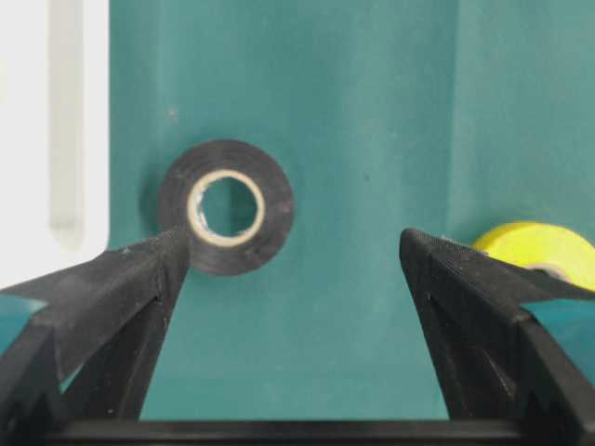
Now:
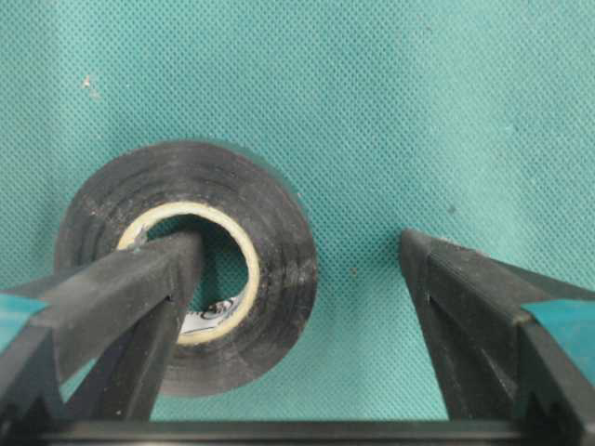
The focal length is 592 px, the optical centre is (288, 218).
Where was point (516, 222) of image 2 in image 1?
[402, 184]
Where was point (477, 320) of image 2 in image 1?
on the gripper
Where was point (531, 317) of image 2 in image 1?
on the gripper
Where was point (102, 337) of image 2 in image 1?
on the gripper
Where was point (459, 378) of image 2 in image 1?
on the gripper
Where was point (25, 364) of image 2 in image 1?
on the gripper
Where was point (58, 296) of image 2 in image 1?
on the gripper
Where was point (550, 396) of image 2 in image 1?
on the gripper
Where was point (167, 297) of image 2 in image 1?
on the gripper
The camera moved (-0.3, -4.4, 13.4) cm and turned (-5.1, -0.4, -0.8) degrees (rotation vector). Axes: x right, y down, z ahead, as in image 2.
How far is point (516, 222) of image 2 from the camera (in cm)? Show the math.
Same point in image 1: (402, 184)
Lens distortion: small
With the camera's turn undone = (402, 184) rotated by (5.1, 0.4, 0.8) degrees = (408, 132)
Shift in x = 408 - 516 = -108 px
Pixels from centre = 408 - 288 = 120 px
Depth = (focal length · move right - pixels from centre · move ahead) / shift = (592 · (-0.3) - 120 · 13.4) / (-108) = (-177.6 - 1608) / (-108) = -1785.6 / (-108) = 16.5 cm
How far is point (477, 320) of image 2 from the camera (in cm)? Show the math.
Same point in image 1: it moves with the camera, so can't triangulate
Estimated depth ≈ 11.0 cm
